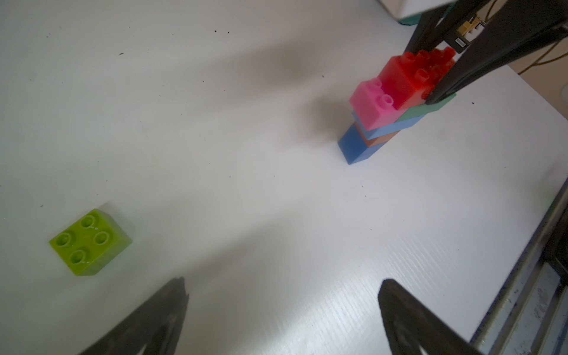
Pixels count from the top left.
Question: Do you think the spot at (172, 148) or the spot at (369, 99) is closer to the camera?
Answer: spot at (369, 99)

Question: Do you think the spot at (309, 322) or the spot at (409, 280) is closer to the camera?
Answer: spot at (309, 322)

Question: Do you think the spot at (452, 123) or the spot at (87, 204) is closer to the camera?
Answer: spot at (87, 204)

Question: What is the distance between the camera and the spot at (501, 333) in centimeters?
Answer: 19.9

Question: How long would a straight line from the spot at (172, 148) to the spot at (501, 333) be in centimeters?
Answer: 37.3

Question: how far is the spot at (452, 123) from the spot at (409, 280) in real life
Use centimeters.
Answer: 24.6

